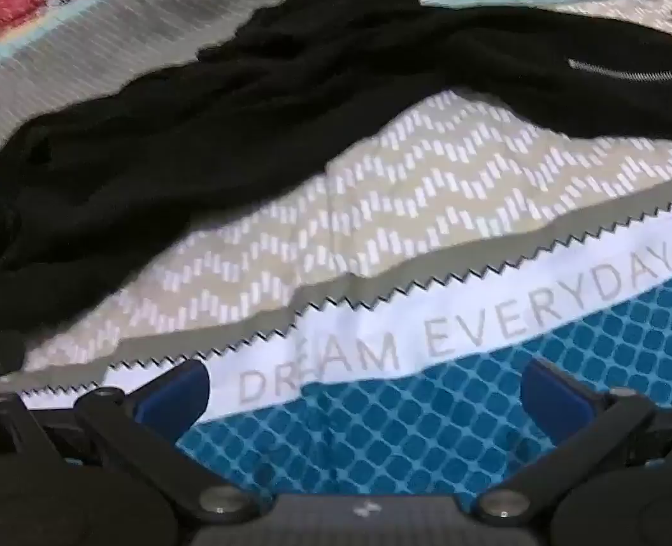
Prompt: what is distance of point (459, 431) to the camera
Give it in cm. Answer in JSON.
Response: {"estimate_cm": 19.7}

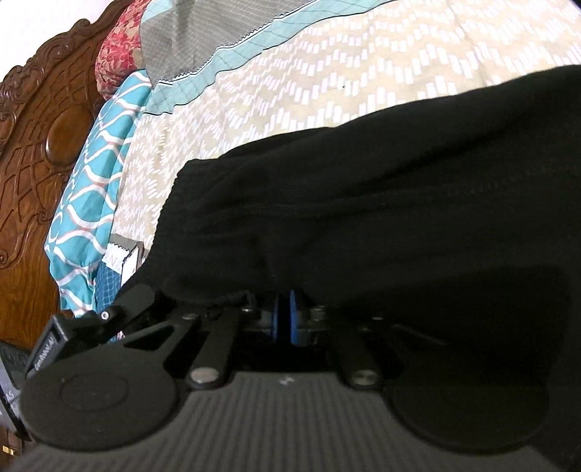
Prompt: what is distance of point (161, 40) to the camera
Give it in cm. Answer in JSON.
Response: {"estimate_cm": 48.0}

